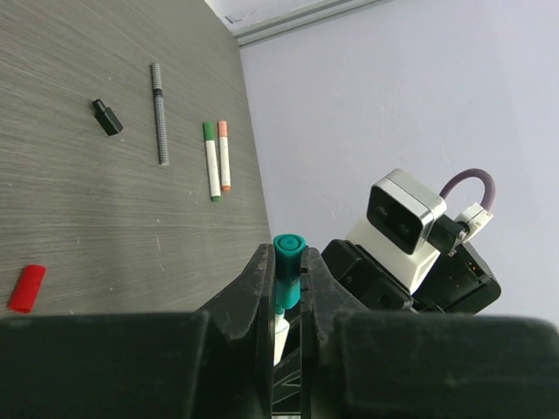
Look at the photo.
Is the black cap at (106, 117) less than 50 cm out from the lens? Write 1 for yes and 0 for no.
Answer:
1
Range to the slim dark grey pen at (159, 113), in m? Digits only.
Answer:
0.449
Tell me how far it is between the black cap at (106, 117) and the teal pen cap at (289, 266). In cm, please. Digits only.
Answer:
30.2
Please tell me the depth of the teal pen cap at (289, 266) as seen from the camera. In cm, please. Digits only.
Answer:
12.1
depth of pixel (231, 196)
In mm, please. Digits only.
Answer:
620
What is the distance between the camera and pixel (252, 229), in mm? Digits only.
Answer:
683
